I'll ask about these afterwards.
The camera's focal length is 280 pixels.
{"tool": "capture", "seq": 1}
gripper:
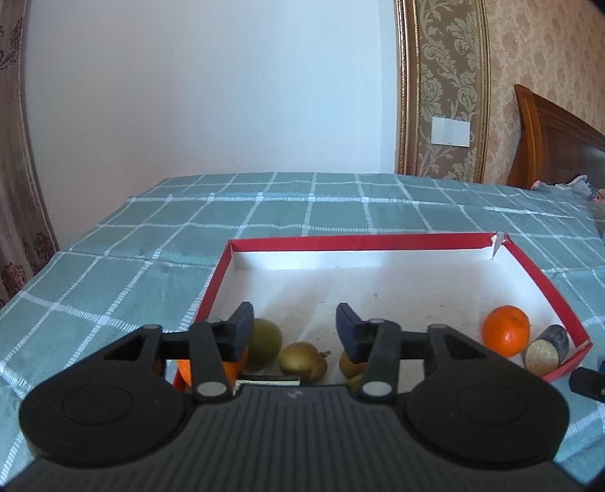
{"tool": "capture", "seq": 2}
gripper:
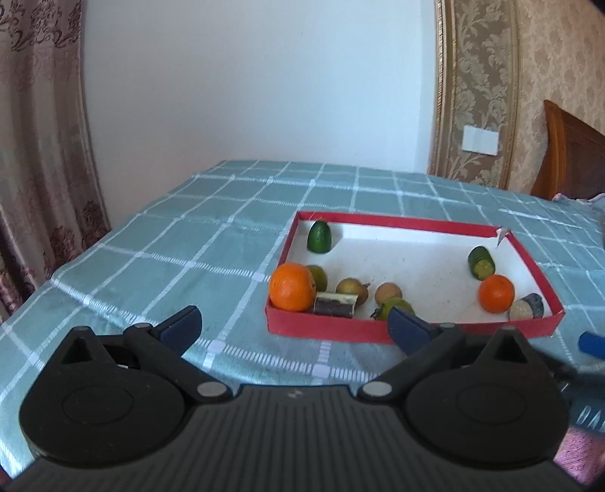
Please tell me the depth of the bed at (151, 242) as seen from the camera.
373 millimetres.

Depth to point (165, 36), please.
675 millimetres.

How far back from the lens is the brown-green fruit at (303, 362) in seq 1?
159 millimetres.

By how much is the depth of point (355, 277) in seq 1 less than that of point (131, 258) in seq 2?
67 millimetres.

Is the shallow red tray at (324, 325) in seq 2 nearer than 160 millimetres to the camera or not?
No.

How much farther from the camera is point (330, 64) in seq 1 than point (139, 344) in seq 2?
636 millimetres.

